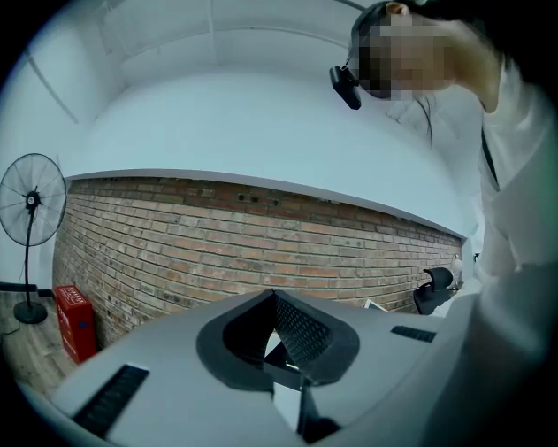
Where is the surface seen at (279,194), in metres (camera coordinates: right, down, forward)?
(0.000, -0.171, 0.768)

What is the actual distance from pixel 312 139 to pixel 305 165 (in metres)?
0.237

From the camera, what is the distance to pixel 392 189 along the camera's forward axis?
0.771 meters

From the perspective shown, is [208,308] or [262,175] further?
[262,175]

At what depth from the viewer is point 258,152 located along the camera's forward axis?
0.661 m

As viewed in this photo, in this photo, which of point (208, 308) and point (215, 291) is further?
point (215, 291)

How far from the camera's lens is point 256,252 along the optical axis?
66.6 centimetres

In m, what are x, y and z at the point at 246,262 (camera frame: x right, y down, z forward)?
(-0.164, 0.196, 0.645)

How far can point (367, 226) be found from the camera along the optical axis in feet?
2.661

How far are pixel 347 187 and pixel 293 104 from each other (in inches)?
31.48

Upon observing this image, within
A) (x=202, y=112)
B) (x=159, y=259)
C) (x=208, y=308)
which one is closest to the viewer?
(x=208, y=308)

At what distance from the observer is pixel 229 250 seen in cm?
64.9

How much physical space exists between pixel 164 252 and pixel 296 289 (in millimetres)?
738

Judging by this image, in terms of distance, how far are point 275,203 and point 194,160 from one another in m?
0.503

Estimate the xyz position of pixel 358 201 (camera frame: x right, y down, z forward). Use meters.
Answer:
(0.473, -0.132, 0.719)

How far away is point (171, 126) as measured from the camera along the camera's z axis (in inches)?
25.29

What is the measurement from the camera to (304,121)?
794 millimetres

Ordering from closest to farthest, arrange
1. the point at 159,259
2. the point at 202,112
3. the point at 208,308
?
the point at 208,308 < the point at 159,259 < the point at 202,112

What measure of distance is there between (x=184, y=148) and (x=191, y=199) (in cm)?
30.4

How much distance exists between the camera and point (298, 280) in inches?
25.93

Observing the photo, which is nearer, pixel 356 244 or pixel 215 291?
pixel 215 291

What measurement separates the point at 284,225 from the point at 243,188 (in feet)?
1.047

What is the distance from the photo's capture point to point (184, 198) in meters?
0.681
